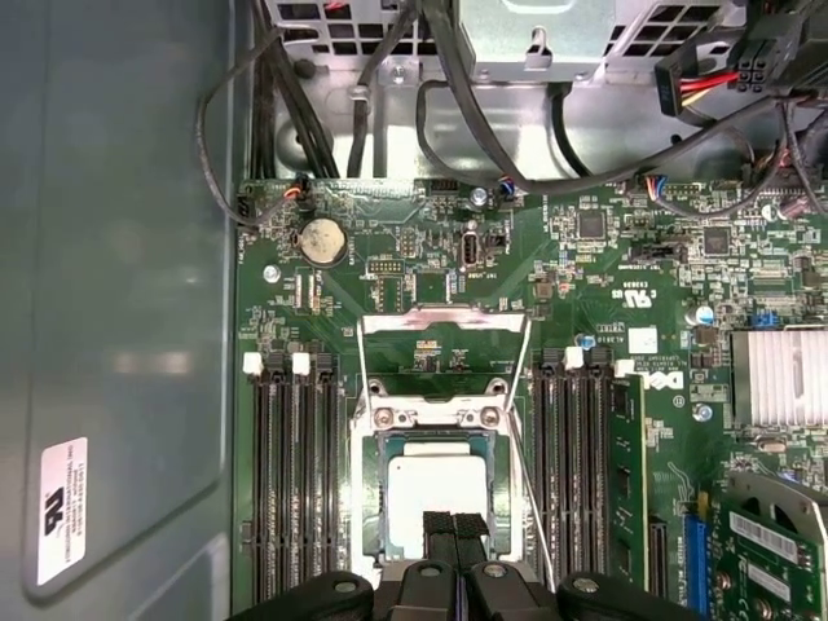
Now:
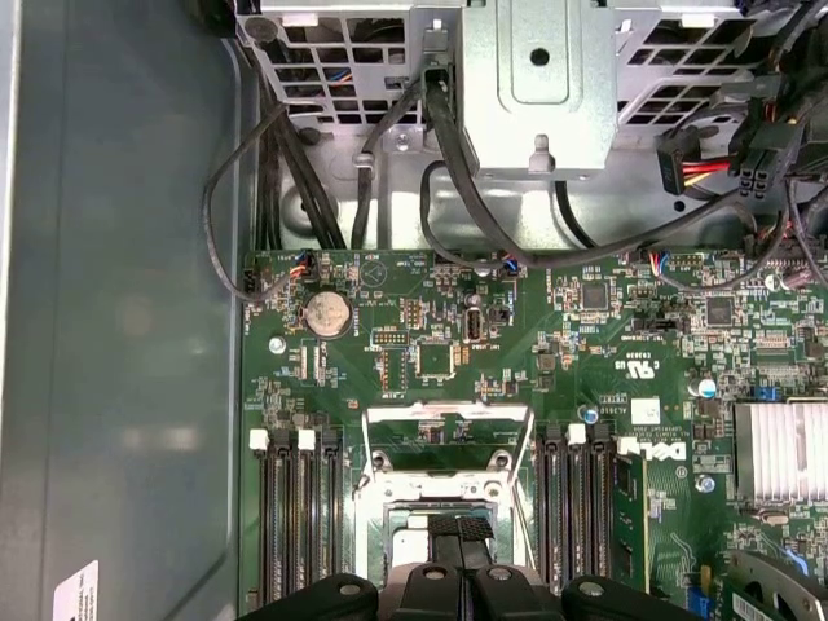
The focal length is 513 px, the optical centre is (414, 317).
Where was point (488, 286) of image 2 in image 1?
[484, 215]
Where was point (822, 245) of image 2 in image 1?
[819, 174]
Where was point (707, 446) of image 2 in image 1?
[704, 375]
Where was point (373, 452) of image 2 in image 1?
[369, 379]
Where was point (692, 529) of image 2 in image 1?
[689, 458]
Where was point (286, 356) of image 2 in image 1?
[281, 285]
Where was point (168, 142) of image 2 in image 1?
[161, 43]
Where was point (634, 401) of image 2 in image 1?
[631, 330]
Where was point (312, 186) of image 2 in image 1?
[307, 117]
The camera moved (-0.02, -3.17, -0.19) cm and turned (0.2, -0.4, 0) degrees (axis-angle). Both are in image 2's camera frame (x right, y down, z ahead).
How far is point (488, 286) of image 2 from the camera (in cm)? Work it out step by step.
Match in image 1: (484, 215)
Lens distortion: small
Without the rotation = (484, 215) rotated by (-0.2, 0.4, 0) degrees = (488, 217)
Parallax in y = 217 - 286 = -69 px
Pixels from centre = 217 - 317 = -100 px
Depth = (focal length * move down - pixels from centre * move ahead) / parallax = (513 * (-3.17) - (-100) * (-0.19)) / (-69) = (-1626.21 - 19) / (-69) = -1645.21 / (-69) = 23.8 cm
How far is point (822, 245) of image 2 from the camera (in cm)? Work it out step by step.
Match in image 1: (819, 174)
Lens distortion: small
Without the rotation = (819, 174) rotated by (-0.2, 0.4, 0) degrees = (824, 175)
Parallax in y = 175 - 245 = -70 px
Pixels from centre = 175 - 317 = -142 px
Depth = (focal length * move down - pixels from centre * move ahead) / parallax = (513 * (-3.17) - (-142) * (-0.19)) / (-70) = (-1626.21 - 26.98) / (-70) = -1653.19 / (-70) = 23.6 cm
